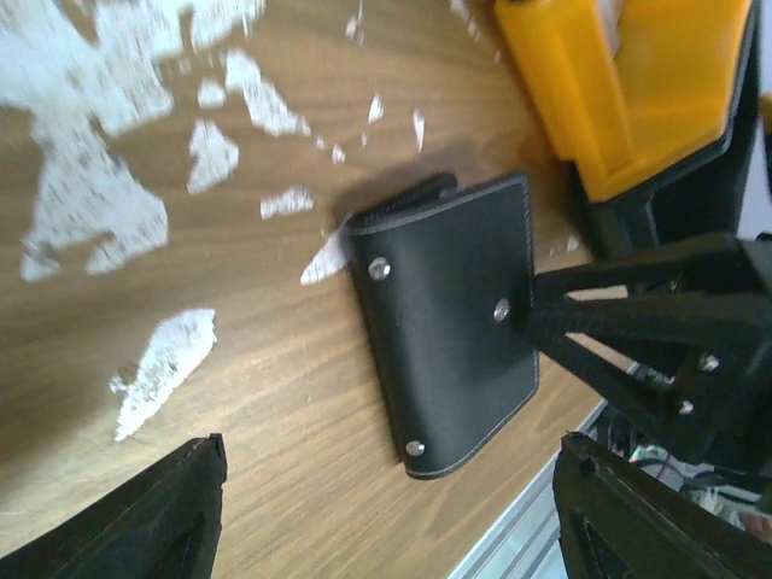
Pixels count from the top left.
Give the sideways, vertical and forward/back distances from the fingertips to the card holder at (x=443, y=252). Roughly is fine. 2 centimetres right; 1 centimetre up; 8 centimetres forward
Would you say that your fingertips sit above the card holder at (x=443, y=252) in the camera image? no
